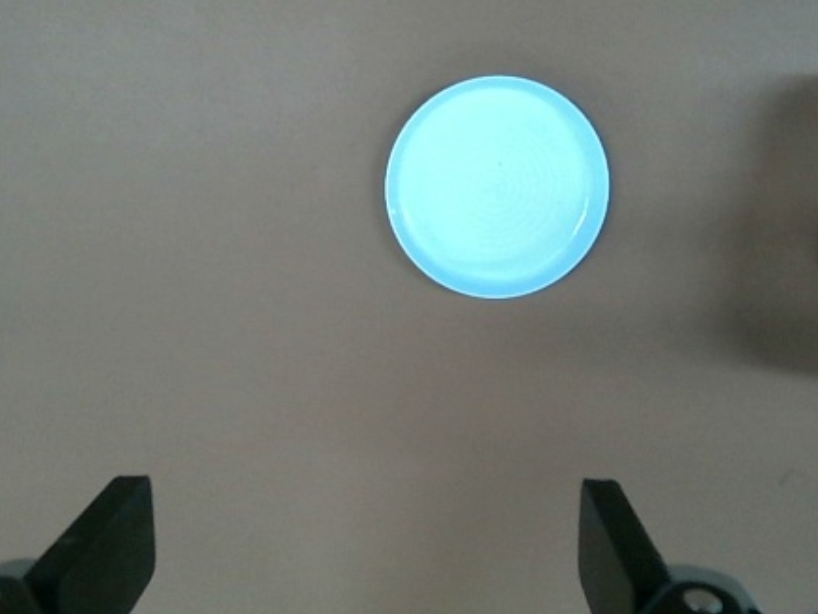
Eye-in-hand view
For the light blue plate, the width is 7.4 inches.
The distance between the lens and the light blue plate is 24.2 inches.
